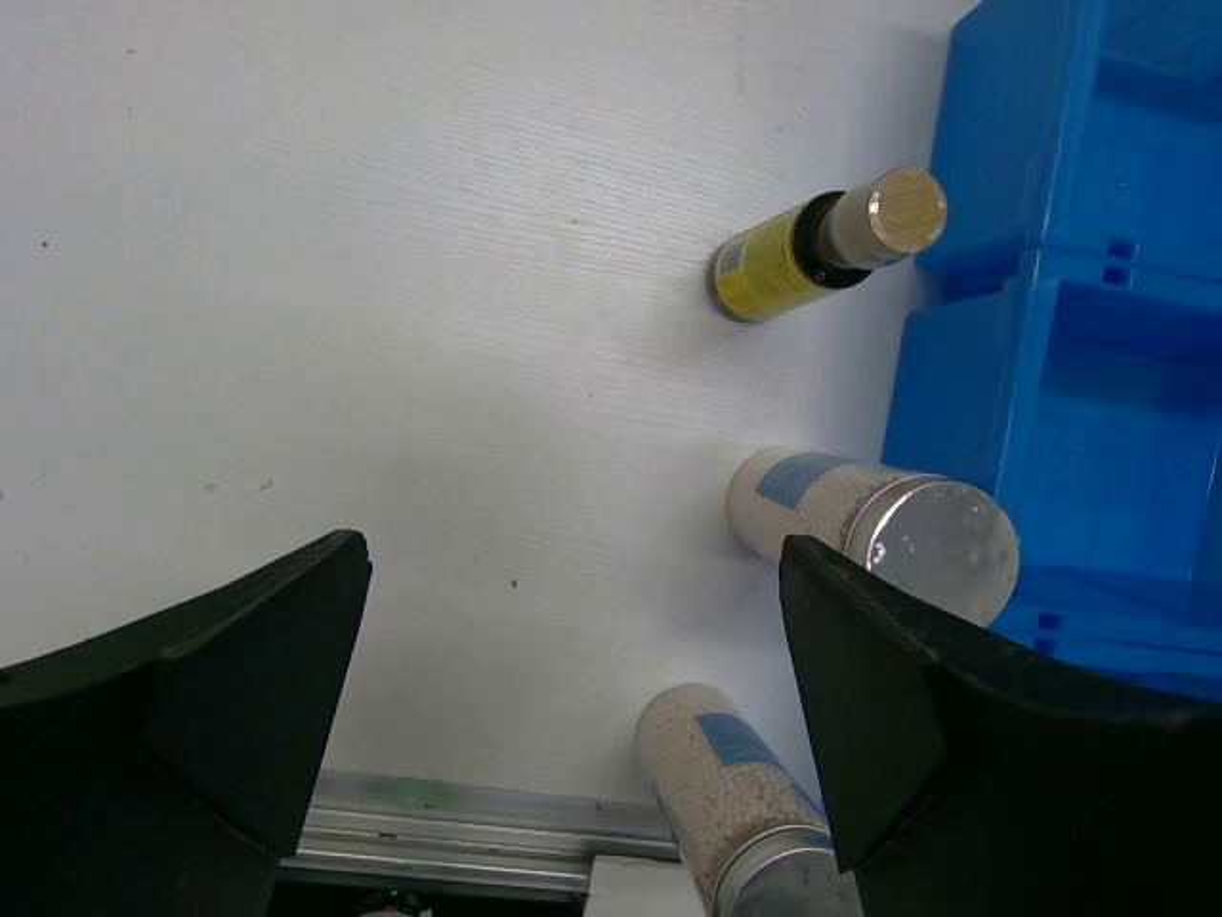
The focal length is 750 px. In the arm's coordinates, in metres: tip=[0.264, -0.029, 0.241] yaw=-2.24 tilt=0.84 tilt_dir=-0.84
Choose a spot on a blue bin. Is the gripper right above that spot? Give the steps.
Blue bin: at (1089, 287)
Going straight down, the gripper lands at: (506, 473)
Gap right in the picture ~ 0.226 m
Gap up in the picture ~ 0.079 m
Picture right, in the arm's axes = (cos(yaw), sin(yaw)) = (cos(-2.24), sin(-2.24)) = (-0.620, -0.784)
Picture up, in the arm's axes = (-sin(yaw), cos(yaw)) = (0.784, -0.620)
Move = gap right * picture right + gap up * picture up = 0.226 * (-0.620, -0.784) + 0.079 * (0.784, -0.620) = (-0.078, -0.226) m
New position = tip + move = (0.264, -0.029) + (-0.078, -0.226) = (0.186, -0.255) m
Length of the move = sqrt((-0.078)**2 + (-0.226)**2) = 0.239 m
Lined up (within 0.02 m)? 0.239 >= 0.02, so no
